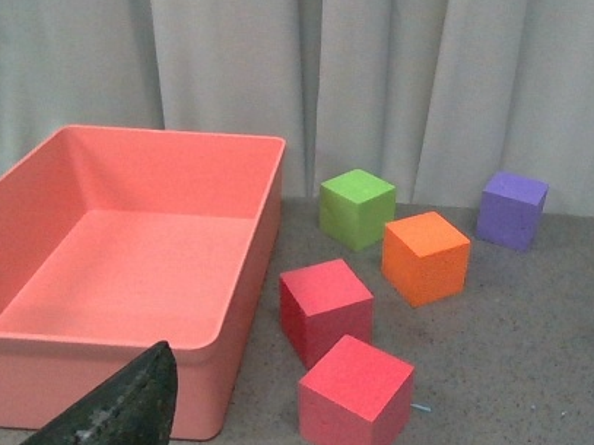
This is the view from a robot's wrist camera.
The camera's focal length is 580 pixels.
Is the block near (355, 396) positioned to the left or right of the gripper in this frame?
left
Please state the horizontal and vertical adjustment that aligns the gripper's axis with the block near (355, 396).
left 15 mm, down 205 mm
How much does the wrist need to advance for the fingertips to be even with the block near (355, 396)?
210 mm
